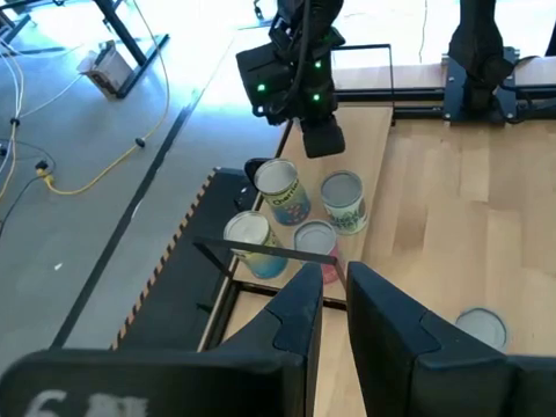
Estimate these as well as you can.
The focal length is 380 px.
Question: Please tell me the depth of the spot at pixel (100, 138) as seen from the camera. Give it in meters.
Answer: 2.564 m

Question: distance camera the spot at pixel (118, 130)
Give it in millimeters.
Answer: 2556 mm

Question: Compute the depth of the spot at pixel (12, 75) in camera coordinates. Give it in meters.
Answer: 3.516 m

